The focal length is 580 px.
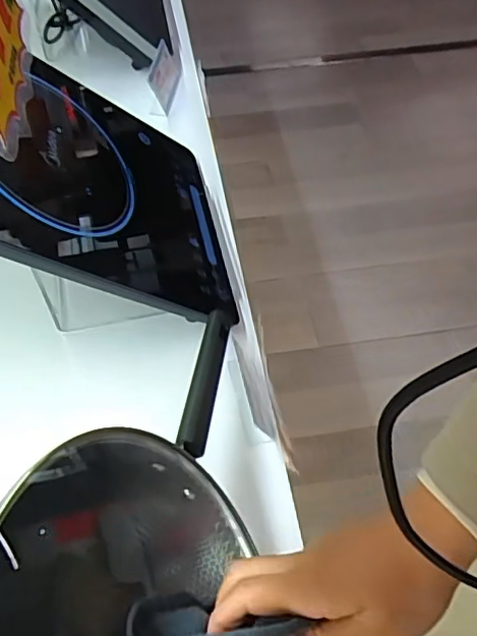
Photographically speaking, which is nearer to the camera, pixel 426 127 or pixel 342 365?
pixel 342 365

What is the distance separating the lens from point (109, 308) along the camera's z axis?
67.8cm

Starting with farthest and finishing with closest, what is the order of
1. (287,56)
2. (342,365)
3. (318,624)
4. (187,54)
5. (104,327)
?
(287,56) > (342,365) > (187,54) > (104,327) > (318,624)

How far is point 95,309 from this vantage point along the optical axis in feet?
2.21

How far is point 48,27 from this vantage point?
90.8cm

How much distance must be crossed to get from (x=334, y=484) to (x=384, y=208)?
0.71 m

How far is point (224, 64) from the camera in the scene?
66.32 inches

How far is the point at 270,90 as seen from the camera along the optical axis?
1653mm

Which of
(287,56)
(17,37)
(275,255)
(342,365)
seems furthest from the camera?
(287,56)

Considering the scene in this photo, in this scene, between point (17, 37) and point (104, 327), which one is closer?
point (17, 37)

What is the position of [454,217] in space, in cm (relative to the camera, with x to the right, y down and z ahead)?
(52.0, -24.6, 145.5)

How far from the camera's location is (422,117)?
64.21 inches

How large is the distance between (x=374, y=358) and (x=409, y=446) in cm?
19.5

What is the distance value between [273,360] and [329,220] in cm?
42.6

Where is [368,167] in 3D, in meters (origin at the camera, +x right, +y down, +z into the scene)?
(0.339, -0.396, 1.552)

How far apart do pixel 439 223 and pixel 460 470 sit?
1.19 meters

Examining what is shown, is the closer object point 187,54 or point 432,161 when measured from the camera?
point 187,54

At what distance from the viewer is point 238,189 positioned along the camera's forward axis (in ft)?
4.85

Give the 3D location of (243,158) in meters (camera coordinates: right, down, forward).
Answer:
(0.012, -0.423, 1.533)

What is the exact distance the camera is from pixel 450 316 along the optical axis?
1.30 meters

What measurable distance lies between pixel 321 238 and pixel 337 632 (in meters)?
1.16

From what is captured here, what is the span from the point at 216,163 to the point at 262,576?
597mm

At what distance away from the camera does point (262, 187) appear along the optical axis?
149.9cm
